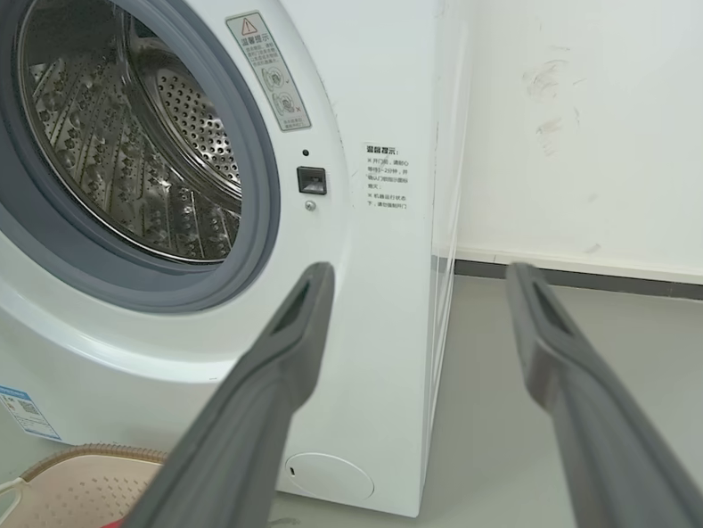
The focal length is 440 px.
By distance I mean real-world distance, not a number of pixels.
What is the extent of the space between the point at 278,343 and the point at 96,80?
0.80 m

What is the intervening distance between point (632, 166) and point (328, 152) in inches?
28.74

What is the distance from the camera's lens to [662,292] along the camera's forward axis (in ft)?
2.98

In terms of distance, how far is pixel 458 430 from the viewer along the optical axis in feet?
2.30

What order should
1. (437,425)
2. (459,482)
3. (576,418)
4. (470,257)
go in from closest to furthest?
1. (576,418)
2. (459,482)
3. (437,425)
4. (470,257)

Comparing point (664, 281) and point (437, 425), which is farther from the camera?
point (664, 281)

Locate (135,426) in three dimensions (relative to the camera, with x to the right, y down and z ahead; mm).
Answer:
(-279, 211, 615)

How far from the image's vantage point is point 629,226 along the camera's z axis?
2.799 ft

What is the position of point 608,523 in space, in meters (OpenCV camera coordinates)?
(0.037, 0.037, 0.059)

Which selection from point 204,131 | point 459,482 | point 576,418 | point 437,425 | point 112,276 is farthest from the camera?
point 204,131

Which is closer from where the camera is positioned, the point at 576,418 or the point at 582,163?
the point at 576,418

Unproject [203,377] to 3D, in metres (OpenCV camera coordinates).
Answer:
(-0.162, 0.125, 0.516)

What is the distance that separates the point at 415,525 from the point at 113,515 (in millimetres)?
392

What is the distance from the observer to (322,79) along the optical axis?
0.29m

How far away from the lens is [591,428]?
0.228 ft

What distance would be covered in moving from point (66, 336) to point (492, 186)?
30.12 inches

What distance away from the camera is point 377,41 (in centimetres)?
26.6

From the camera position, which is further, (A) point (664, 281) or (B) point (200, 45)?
(A) point (664, 281)

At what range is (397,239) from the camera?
0.34 m

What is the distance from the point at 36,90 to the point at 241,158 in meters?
0.33

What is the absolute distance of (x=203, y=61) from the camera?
12.88 inches

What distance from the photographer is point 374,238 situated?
1.136 ft

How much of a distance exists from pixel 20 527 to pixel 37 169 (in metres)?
0.40
